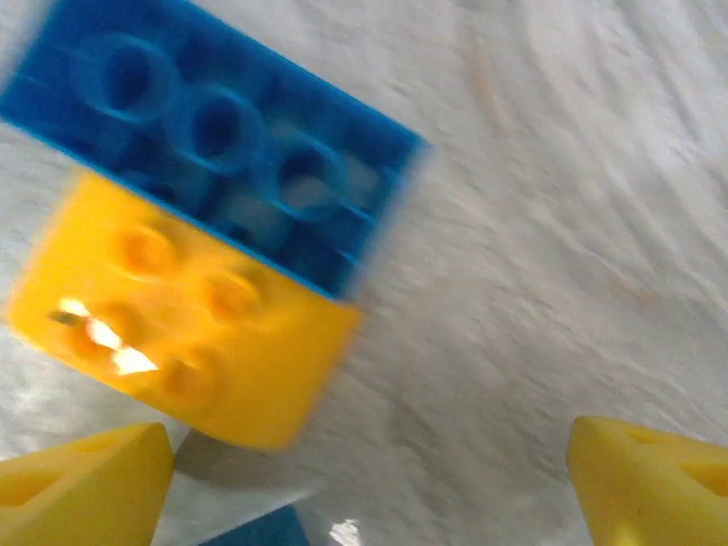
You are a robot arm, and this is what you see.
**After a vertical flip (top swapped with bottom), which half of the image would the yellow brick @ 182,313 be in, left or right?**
Left

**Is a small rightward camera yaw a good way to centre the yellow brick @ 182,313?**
No

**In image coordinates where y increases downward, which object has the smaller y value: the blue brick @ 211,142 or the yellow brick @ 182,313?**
The blue brick

